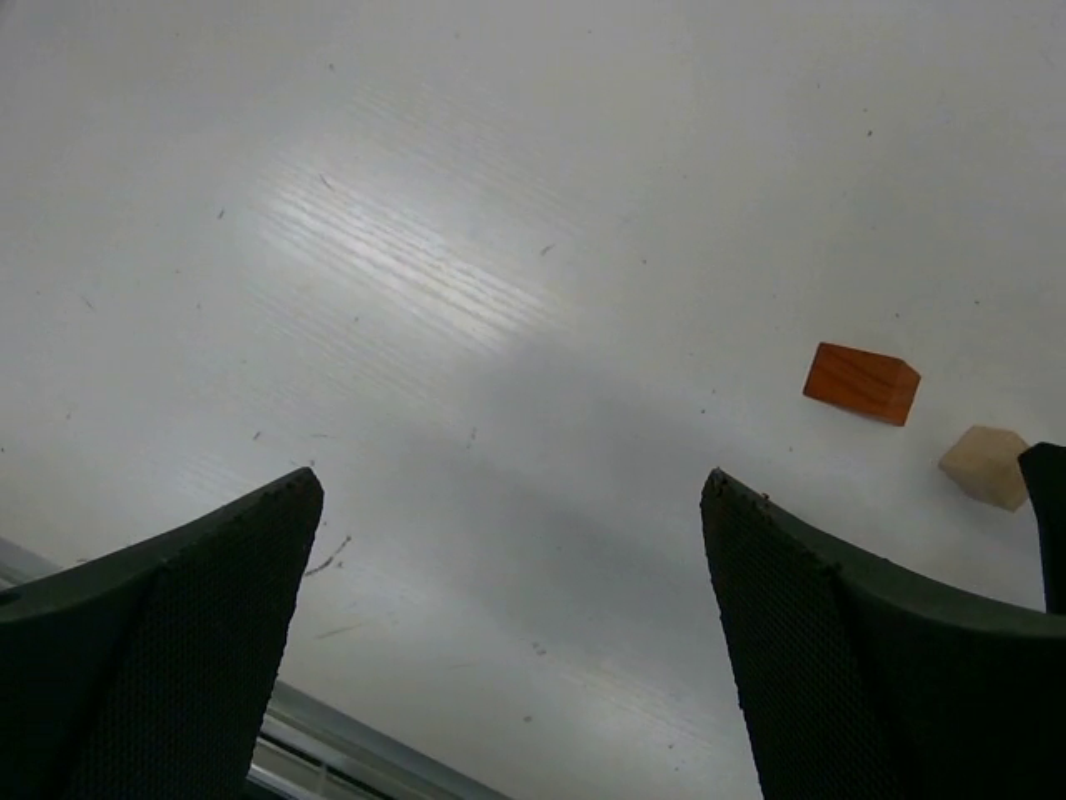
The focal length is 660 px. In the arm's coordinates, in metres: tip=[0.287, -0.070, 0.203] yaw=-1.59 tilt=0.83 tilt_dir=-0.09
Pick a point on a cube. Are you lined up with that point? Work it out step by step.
Cube: at (983, 459)
Spot straight below the gripper: (493, 417)
Gap right in the picture: about 0.245 m
Gap up in the picture: about -0.018 m
Picture right, in the arm's axes = (cos(yaw), sin(yaw)) = (cos(-1.59), sin(-1.59)) = (-0.019, -1.000)
Picture up, in the arm's axes = (-sin(yaw), cos(yaw)) = (1.000, -0.019)
Move = gap right * picture right + gap up * picture up = 0.245 * (-0.019, -1.000) + (-0.018) * (1.000, -0.019) = (-0.023, -0.245) m
Goal = tip + move = (0.287, -0.070) + (-0.023, -0.245) = (0.264, -0.315) m
Distance to move = sqrt((-0.023)^2 + (-0.245)^2) = 0.246 m
Lined up (within 0.02 m)? 0.246 >= 0.02, so no
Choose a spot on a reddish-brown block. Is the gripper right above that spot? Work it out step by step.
Reddish-brown block: at (871, 384)
Spot straight below the gripper: (493, 417)
Gap right in the picture: about 0.188 m
Gap up in the picture: about 0.020 m
Picture right, in the arm's axes = (cos(yaw), sin(yaw)) = (cos(-1.59), sin(-1.59)) = (-0.019, -1.000)
Picture up, in the arm's axes = (-sin(yaw), cos(yaw)) = (1.000, -0.019)
Move = gap right * picture right + gap up * picture up = 0.188 * (-0.019, -1.000) + 0.020 * (1.000, -0.019) = (0.016, -0.188) m
Goal = tip + move = (0.287, -0.070) + (0.016, -0.188) = (0.303, -0.258) m
Distance to move = sqrt(0.016^2 + (-0.188)^2) = 0.189 m
Lined up (within 0.02 m)? 0.189 >= 0.02, so no
